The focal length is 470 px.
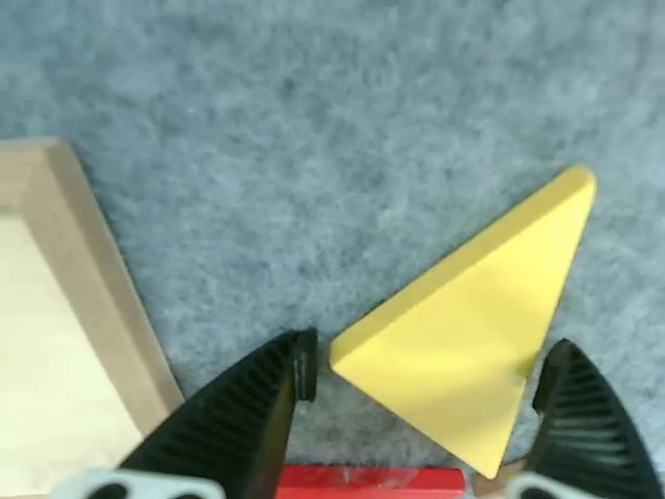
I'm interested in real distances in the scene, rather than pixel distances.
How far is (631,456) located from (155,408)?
0.332 ft

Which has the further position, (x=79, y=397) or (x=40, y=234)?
(x=79, y=397)

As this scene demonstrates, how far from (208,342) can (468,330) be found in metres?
0.062

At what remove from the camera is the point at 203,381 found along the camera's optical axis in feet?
0.406

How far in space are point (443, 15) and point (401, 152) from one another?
0.079 ft

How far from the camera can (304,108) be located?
3.31 inches

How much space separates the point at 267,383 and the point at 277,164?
45 millimetres

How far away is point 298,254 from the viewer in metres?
0.102

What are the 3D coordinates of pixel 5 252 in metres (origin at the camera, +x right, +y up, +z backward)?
(-0.070, 0.000, -0.097)

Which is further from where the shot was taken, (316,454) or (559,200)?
(316,454)

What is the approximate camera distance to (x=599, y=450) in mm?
81

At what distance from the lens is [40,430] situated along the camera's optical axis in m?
0.130

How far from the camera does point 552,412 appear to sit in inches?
3.49

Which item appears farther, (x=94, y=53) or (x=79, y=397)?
(x=79, y=397)

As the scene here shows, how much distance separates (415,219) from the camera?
98mm

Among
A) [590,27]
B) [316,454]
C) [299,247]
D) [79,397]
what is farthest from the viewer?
[316,454]

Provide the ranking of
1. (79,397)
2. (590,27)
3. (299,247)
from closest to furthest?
(590,27) → (299,247) → (79,397)

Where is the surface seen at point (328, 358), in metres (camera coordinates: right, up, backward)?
(-0.004, -0.028, -0.120)

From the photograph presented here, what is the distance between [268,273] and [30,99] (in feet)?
0.179

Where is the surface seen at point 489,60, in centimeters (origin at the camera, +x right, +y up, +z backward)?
(2.5, 3.2, -8.0)

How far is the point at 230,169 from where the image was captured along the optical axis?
9.0cm

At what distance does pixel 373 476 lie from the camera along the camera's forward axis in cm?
14.2

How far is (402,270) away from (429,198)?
19 mm
